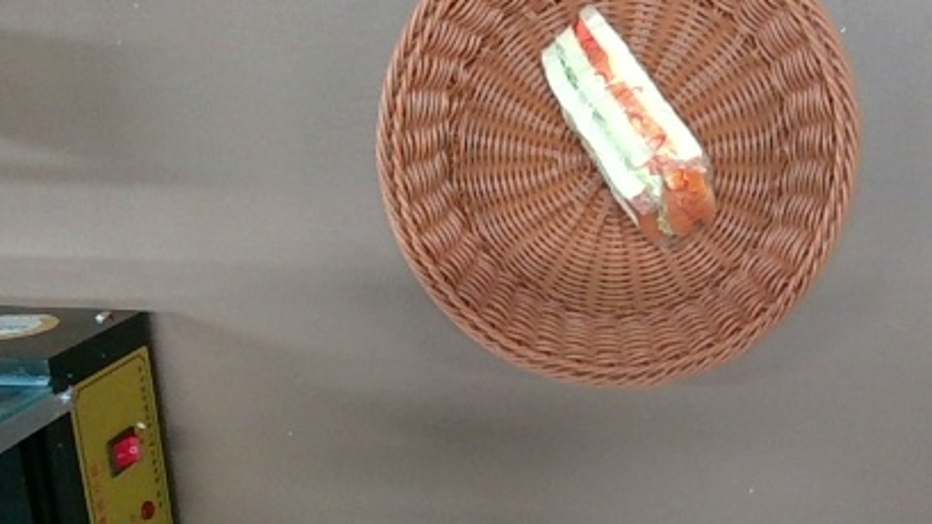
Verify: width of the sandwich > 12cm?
no
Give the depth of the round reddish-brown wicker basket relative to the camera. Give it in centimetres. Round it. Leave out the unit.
59
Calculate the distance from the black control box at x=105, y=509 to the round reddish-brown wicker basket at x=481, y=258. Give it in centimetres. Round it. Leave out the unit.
30
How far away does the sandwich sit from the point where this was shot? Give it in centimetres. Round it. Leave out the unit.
48
